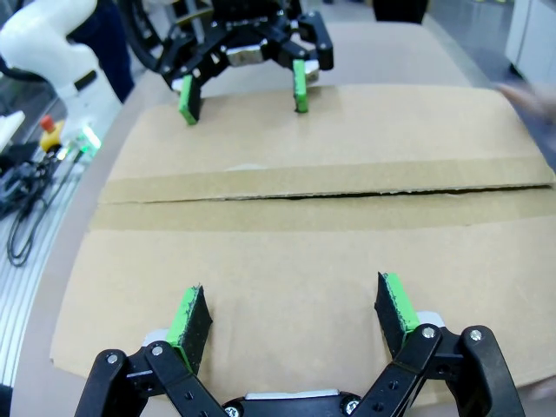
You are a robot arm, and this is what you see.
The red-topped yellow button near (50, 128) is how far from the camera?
67.8 cm
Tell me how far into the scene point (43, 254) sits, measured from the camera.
50.5 cm
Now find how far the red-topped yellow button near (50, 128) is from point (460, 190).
91.1 cm
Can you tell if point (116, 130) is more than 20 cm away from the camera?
yes
